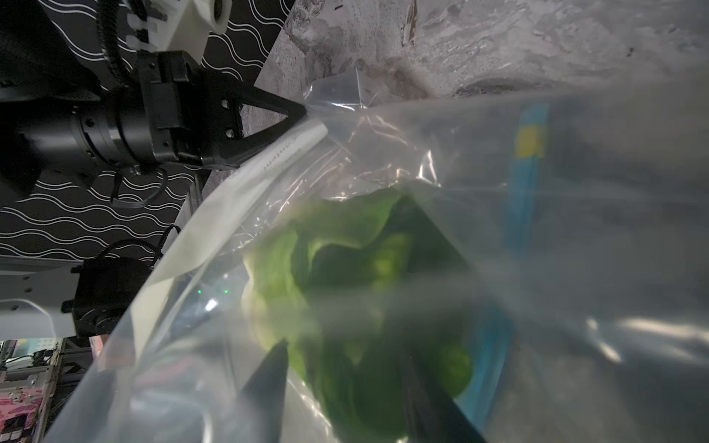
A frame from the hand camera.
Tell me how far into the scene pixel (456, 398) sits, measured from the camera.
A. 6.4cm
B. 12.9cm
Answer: B
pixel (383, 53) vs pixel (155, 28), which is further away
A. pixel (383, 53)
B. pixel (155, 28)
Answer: A
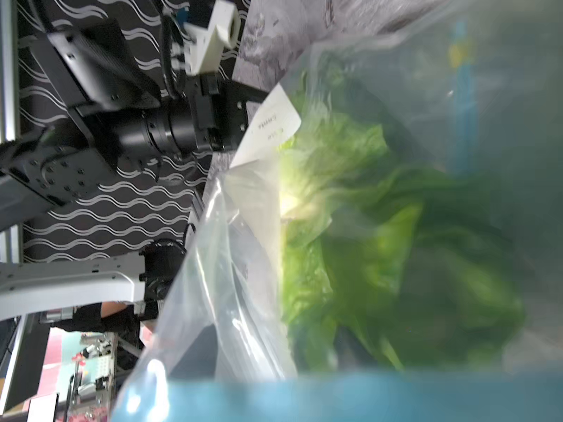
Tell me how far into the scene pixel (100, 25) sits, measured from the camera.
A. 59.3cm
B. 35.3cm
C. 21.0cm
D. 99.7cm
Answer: C
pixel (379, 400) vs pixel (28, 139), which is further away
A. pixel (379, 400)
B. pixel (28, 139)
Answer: B
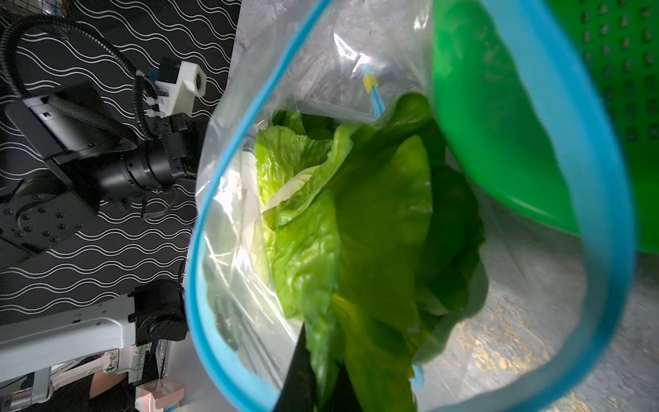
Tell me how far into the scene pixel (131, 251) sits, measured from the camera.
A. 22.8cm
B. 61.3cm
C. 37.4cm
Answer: B
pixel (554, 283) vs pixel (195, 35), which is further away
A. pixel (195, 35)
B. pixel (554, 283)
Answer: A
